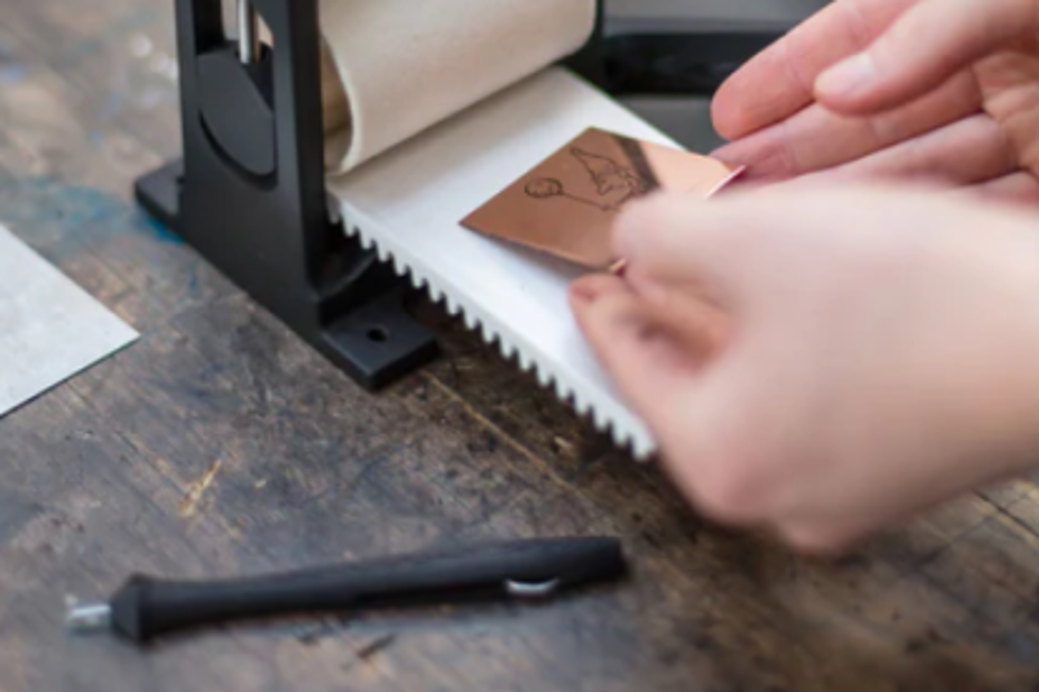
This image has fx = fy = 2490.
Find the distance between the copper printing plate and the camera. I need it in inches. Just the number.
18.1
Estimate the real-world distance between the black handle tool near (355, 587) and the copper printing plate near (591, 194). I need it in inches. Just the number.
3.4
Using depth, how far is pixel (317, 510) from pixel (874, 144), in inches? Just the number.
5.1
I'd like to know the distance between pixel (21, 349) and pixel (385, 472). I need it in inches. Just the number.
2.9
